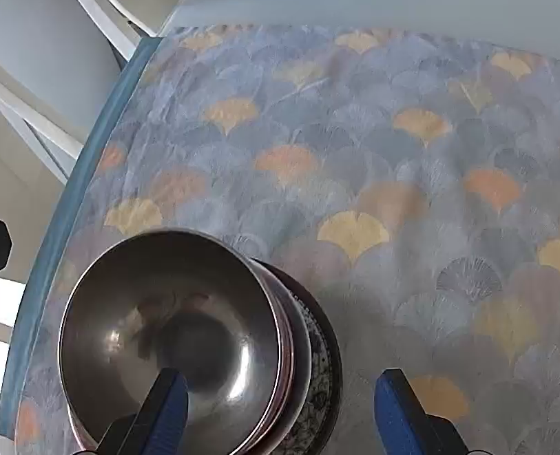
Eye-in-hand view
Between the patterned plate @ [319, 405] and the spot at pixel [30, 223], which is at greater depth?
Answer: the spot at pixel [30, 223]
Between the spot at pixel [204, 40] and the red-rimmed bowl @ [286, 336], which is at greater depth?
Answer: the spot at pixel [204, 40]
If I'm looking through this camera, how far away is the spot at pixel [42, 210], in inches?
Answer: 22.4 in
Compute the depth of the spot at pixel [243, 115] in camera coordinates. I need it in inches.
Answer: 16.5 in
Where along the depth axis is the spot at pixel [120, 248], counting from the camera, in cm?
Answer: 20.3 cm
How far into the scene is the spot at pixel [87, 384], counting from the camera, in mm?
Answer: 190 mm
